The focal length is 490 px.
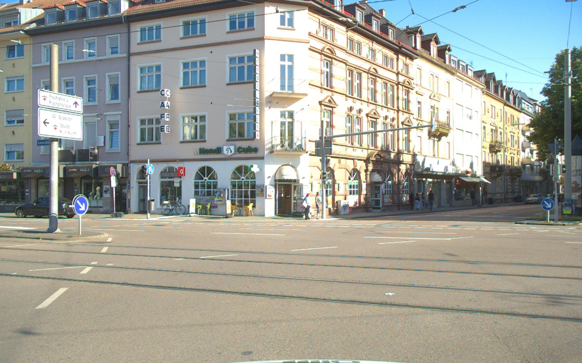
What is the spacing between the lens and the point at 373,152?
137 feet

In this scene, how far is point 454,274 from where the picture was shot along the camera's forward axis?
861 cm

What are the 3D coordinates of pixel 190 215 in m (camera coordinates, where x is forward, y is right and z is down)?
(32.97, -7.07, 2.40)

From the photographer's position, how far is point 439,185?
5462cm

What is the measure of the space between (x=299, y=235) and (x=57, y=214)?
23.1 m

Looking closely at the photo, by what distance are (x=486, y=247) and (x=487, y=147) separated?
199 ft

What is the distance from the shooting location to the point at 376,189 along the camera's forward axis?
4301 cm

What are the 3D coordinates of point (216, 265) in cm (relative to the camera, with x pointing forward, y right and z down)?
(982, -160, 166)

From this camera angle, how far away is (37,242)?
14.7m

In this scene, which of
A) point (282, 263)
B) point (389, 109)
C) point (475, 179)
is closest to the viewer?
point (282, 263)

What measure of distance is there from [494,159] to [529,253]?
64899 mm

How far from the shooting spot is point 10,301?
6660mm

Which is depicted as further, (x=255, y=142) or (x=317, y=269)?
(x=255, y=142)

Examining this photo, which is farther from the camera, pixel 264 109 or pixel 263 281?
pixel 264 109

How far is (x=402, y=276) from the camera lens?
840 cm

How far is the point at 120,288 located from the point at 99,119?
34.0 m

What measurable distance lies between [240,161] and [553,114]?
24.5 meters

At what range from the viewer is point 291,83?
34.4m

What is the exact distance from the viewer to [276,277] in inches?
335

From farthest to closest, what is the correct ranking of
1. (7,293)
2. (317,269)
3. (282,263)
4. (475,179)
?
(475,179) → (282,263) → (317,269) → (7,293)

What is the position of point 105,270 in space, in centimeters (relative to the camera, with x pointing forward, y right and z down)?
(948, -368, 170)

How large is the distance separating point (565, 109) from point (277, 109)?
18.5m

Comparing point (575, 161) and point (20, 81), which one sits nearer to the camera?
point (575, 161)
